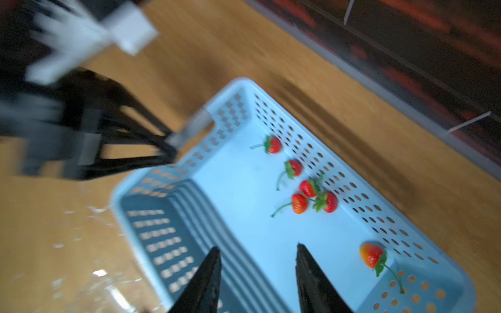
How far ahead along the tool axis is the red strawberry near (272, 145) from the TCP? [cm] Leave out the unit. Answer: 18.3
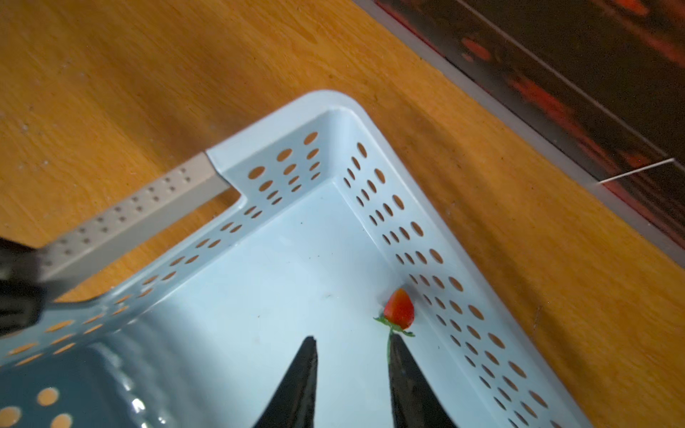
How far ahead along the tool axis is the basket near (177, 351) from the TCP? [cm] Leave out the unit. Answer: 4.8
